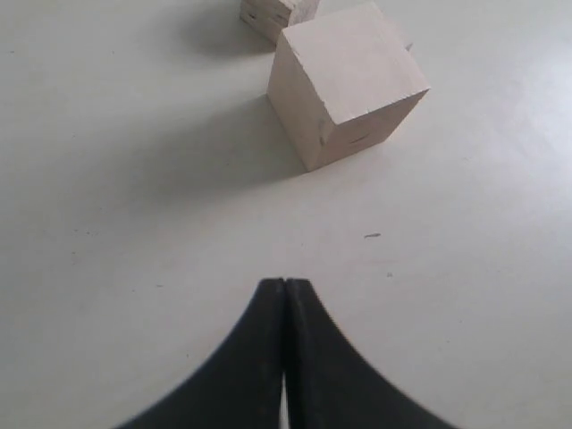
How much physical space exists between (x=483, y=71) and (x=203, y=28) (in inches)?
10.41

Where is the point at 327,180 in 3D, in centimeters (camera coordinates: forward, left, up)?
(35.6, -3.5, 1.1)

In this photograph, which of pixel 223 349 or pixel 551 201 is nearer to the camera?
pixel 223 349

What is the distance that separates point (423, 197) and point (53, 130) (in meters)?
0.294

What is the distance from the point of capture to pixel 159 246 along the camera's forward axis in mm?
316

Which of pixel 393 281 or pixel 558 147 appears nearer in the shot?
pixel 393 281

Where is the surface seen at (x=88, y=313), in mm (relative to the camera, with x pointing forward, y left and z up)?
(294, 129, -79)

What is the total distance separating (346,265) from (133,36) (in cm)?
25.8

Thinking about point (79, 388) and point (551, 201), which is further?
point (551, 201)

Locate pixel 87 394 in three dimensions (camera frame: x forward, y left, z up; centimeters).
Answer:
(27.8, 12.3, -12.5)

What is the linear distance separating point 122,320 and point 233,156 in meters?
0.143

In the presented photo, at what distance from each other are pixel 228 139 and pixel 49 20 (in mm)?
178

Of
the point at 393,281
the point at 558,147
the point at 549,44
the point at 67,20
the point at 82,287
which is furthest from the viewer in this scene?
the point at 549,44

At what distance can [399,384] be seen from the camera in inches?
12.26

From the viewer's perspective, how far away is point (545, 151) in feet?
1.320

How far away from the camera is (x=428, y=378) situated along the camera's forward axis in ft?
1.038

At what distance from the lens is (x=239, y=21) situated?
395 millimetres

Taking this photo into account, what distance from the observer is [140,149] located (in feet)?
1.110

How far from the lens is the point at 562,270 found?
1.194 feet

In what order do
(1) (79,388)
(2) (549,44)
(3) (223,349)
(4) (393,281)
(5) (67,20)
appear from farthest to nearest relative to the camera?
(2) (549,44), (5) (67,20), (4) (393,281), (1) (79,388), (3) (223,349)

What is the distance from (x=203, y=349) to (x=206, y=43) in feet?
0.821

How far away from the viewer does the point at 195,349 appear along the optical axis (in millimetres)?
297

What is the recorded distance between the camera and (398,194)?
1.189ft
